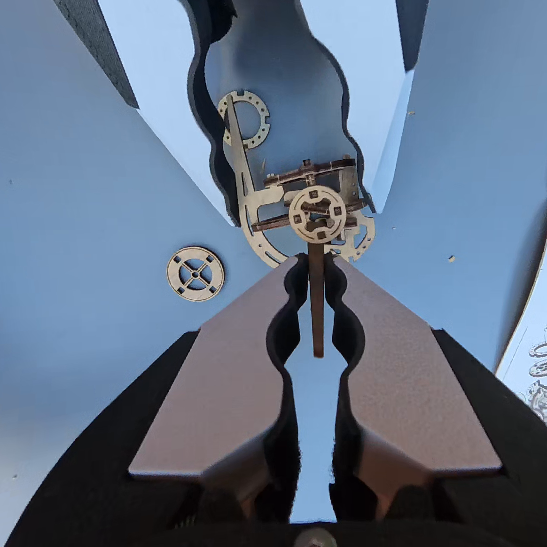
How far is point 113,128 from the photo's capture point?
19.6cm

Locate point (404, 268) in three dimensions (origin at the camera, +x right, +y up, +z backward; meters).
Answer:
(0.074, 0.002, -0.200)

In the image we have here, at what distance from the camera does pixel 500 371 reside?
0.678 feet

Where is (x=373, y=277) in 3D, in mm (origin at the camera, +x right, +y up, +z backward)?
(57, -3, -202)

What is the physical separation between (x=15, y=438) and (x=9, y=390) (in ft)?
0.11

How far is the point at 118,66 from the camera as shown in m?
0.13

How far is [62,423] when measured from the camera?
0.784ft

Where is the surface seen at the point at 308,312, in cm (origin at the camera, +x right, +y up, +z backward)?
(2.2, -2.3, -21.0)

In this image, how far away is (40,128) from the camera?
0.653ft

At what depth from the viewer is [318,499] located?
24.0 centimetres

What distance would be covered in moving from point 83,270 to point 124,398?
152 millimetres

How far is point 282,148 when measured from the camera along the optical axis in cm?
19.1

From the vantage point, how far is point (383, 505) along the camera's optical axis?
7.8 cm

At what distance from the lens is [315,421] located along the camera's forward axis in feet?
0.74
